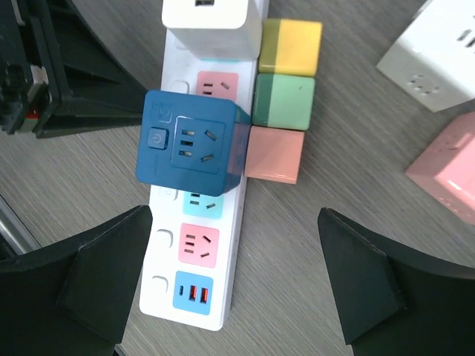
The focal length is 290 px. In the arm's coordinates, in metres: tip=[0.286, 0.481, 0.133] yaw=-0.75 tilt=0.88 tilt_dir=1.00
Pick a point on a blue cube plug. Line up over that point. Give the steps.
Blue cube plug: at (194, 135)
Where the gripper would land: (262, 196)
Gap right in the picture ≈ -0.029 m
Gap up in the picture ≈ 0.043 m
Picture right, in the arm's axes = (cos(yaw), sin(yaw)) = (cos(-0.75), sin(-0.75)) = (0.732, -0.682)
Picture up, in the arm's axes = (-sin(yaw), cos(yaw)) = (0.682, 0.732)
Move = gap right · picture right + gap up · picture up = -0.029 · (0.732, -0.682) + 0.043 · (0.682, 0.732) = (0.008, 0.051) m
Goal = tip + move = (0.286, 0.481) + (0.008, 0.051) = (0.294, 0.532) m
Length of the move = √(0.008² + 0.051²) = 0.052 m
Lined up before the move (within 0.02 m)? 0.052 ≥ 0.02, so no
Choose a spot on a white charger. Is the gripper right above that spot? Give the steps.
White charger: at (429, 61)
Where the gripper would land: (262, 196)
Gap right in the picture ≈ 0.109 m
Gap up in the picture ≈ 0.090 m
Picture right, in the arm's axes = (cos(yaw), sin(yaw)) = (cos(-0.75), sin(-0.75)) = (0.732, -0.682)
Picture up, in the arm's axes = (-sin(yaw), cos(yaw)) = (0.682, 0.732)
Move = gap right · picture right + gap up · picture up = 0.109 · (0.732, -0.682) + 0.090 · (0.682, 0.732) = (0.141, -0.008) m
Goal = tip + move = (0.286, 0.481) + (0.141, -0.008) = (0.427, 0.473) m
Length of the move = √(0.141² + (-0.008)²) = 0.141 m
Lined up (within 0.02 m)? 0.141 ≥ 0.02, so no
